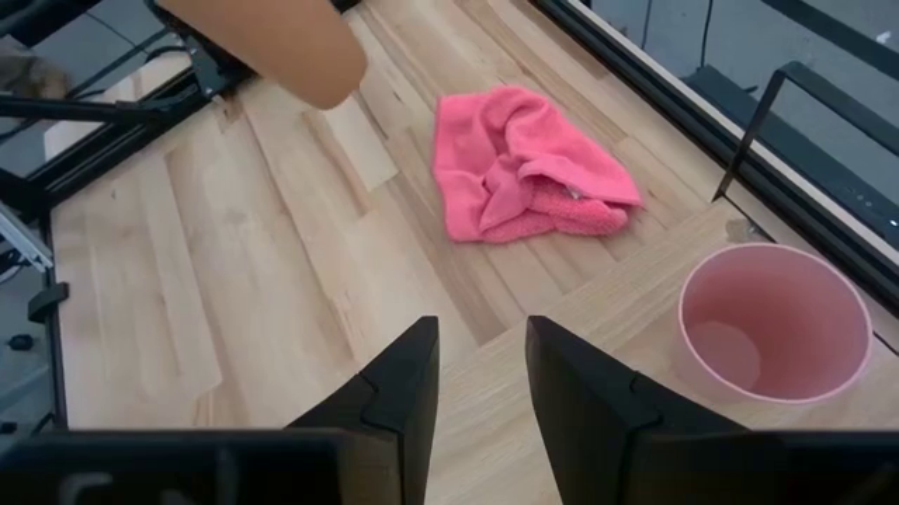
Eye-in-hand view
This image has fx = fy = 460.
[request] How far laterally do the gripper fingers have to travel to be aligned with the pink cup?
[reply] 0.193 meters to the right
